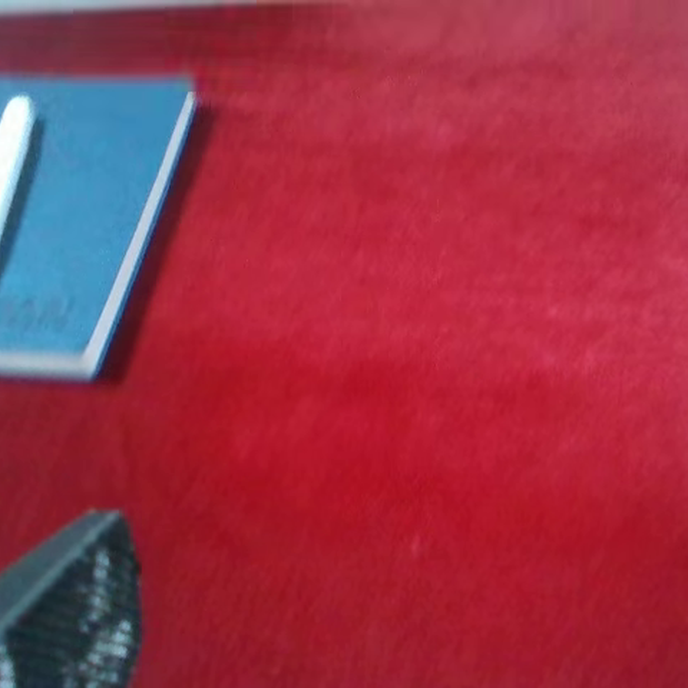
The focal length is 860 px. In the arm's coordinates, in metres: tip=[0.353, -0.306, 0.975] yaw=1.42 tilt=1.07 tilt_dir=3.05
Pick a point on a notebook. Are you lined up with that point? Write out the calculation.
Notebook: at (89, 201)
Spot straight below the gripper: below the image
Gap right in the image ≈ -0.210 m
Gap up in the image ≈ 0.305 m
Image right, in the arm's axes = (cos(yaw), sin(yaw)) = (cos(1.42), sin(1.42)) = (0.150, 0.989)
Image up, in the arm's axes = (-sin(yaw), cos(yaw)) = (-0.989, 0.150)
Move = gap right * image right + gap up * image up = -0.210 * (0.150, 0.989) + 0.305 * (-0.989, 0.150) = (-0.333, -0.162) m
Target = tip + move = (0.353, -0.306) + (-0.333, -0.162) = (0.020, -0.468) m
Distance to move = sqrt((-0.333)^2 + (-0.162)^2) = 0.370 m
Lined up (within 0.02 m)? 0.370 >= 0.02, so no
